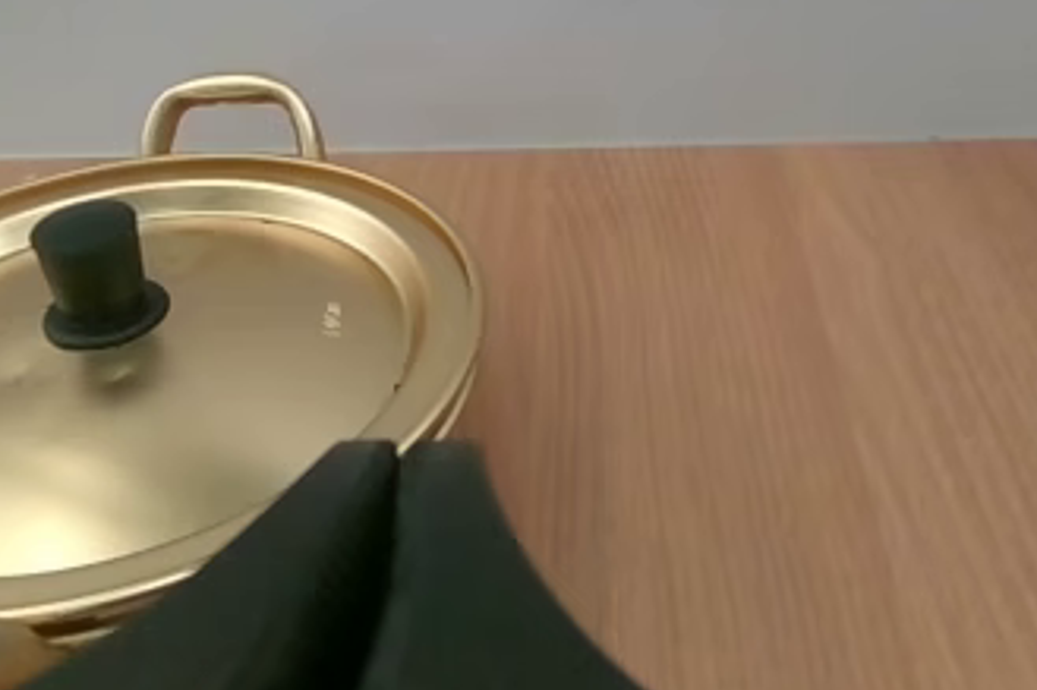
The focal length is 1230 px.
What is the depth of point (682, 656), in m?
0.278
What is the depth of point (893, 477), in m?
0.326
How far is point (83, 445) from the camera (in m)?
0.240
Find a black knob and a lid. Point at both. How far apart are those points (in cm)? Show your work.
Black knob: at (108, 304), depth ≈ 26.9 cm
Lid: at (45, 398), depth ≈ 25.6 cm
Gap in the image plane ≈ 2.0 cm
Depth gap = 26.9 - 25.6 = 1.3 cm
Distance = √(gap in the image plane² + depth gap²) = √(2.0² + 1.3²) = 2.4 cm
